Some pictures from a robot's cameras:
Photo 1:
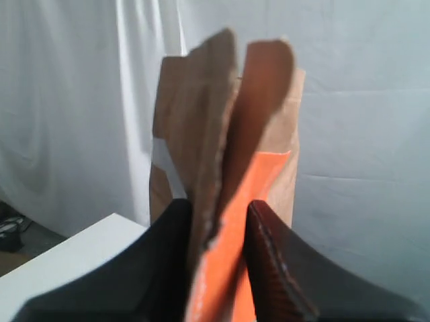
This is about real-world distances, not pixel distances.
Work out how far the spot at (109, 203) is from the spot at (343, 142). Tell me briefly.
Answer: roughly 103.2 cm
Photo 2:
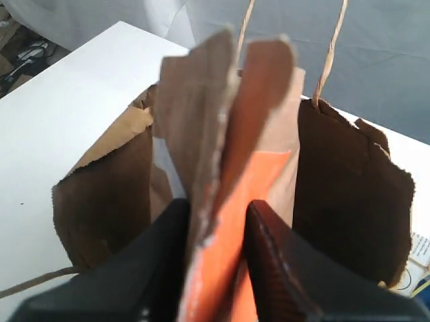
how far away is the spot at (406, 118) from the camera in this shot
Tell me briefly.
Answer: Roughly 94.3 cm from the viewpoint.
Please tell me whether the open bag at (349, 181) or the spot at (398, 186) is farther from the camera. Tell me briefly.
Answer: Looks like the open bag at (349, 181).
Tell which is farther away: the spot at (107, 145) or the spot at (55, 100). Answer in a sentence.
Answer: The spot at (55, 100) is further.
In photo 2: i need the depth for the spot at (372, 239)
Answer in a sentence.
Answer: I'd say 18.6 cm.
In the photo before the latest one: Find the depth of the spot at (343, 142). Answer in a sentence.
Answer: I'd say 91.3 cm.
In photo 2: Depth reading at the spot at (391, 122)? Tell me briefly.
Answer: About 98.0 cm.
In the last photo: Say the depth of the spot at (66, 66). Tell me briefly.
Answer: Around 79.1 cm.
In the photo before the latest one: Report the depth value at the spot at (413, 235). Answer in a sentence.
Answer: The depth is 89.6 cm.
